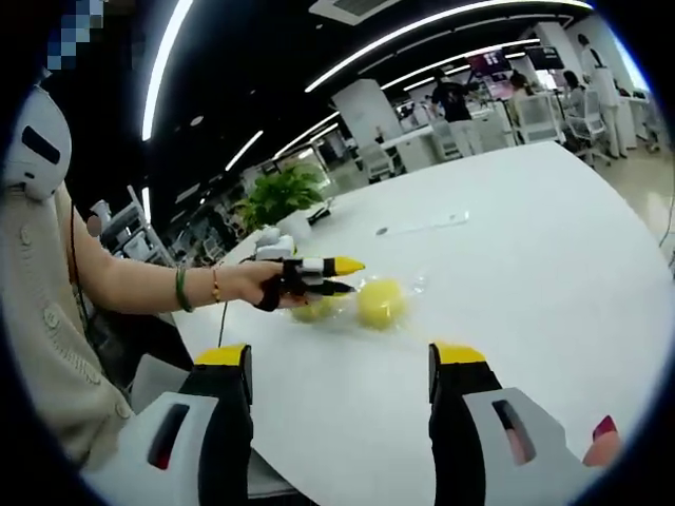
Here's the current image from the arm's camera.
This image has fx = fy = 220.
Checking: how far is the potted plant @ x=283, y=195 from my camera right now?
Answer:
Approximately 34.0 in.
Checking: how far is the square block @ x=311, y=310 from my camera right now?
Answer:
Approximately 17.2 in.
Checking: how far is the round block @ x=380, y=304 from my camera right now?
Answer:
Approximately 13.1 in.
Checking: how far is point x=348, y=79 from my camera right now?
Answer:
Approximately 178.7 in.
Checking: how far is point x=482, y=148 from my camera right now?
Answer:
Approximately 85.0 in.
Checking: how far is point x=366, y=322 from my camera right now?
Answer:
Approximately 14.4 in.
